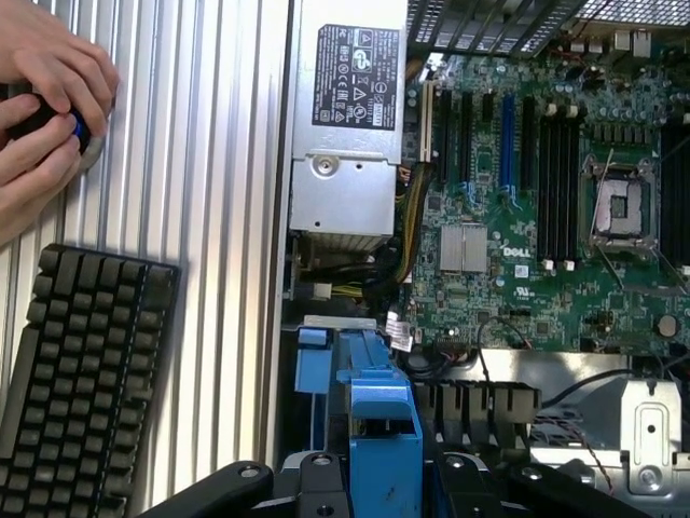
[request] Is the black keyboard located at x=76, y=377 farther from the camera than the blue carrier located at x=376, y=425?
[reply] Yes
[request] Work out how far the point at x=646, y=78 is from the camera's viewpoint. Use inches.
[reply] 16.4 inches
[request] what depth is the point at x=486, y=36 at
Use inches.
[reply] 15.2 inches
[request] Check: the point at x=667, y=351 nearer than 6.6 inches to camera?
[reply] No
[request] If you stretched a string from the point at x=643, y=441 straight to the blue carrier located at x=376, y=425, how long would it be? Use inches.
[reply] 12.4 inches
